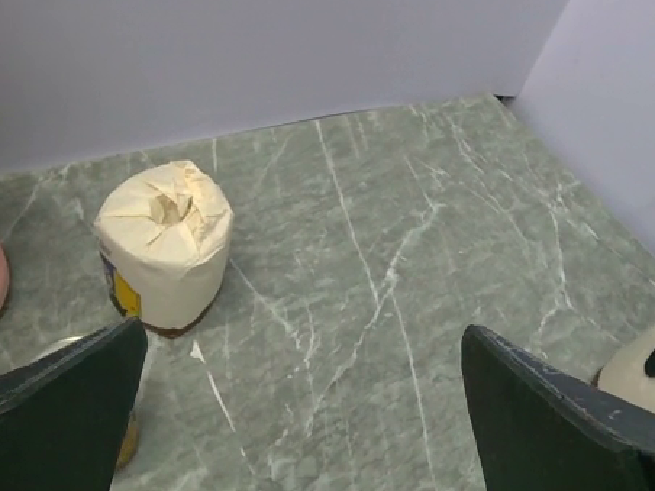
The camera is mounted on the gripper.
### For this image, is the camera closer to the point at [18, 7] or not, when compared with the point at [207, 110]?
Yes.

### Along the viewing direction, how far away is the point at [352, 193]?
About 28.2 inches.

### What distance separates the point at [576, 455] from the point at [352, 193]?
About 25.2 inches.

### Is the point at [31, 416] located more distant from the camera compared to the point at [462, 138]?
No.

